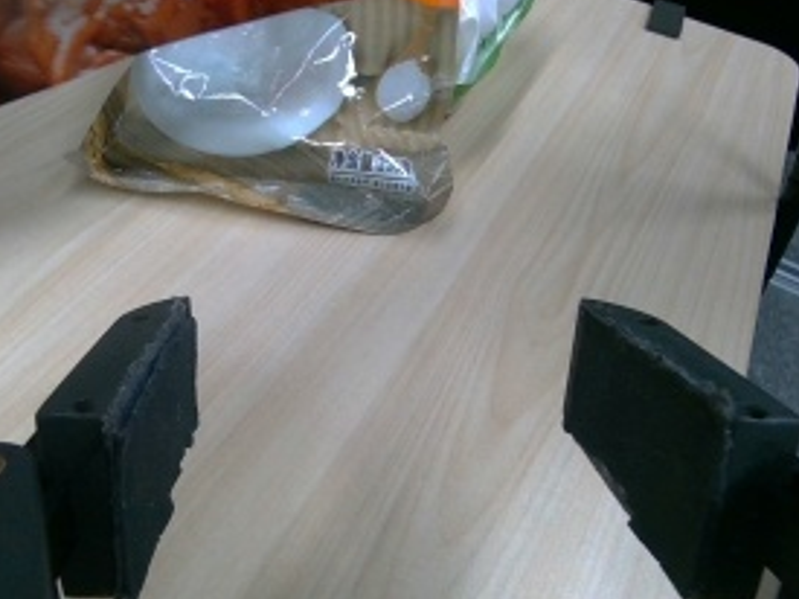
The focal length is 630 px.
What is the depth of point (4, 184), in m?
0.245
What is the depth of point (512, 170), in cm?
28.3
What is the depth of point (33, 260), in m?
0.223
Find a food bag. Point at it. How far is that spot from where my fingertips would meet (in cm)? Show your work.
Where the fingertips would meet: pixel (382, 344), depth: about 11.4 cm
Food bag: pixel (274, 114), depth: about 23.6 cm
Forward = object depth - fingertip depth = 23.6 - 11.4 = 12.2 cm
Right of the fingertips: about -3.0 cm
Down from the fingertips: about -7.8 cm
Distance = sqrt(forward^2 + right^2 + down^2) = sqrt(12.2^2 + (-3.0)^2 + (-7.8)^2) = 14.8 cm
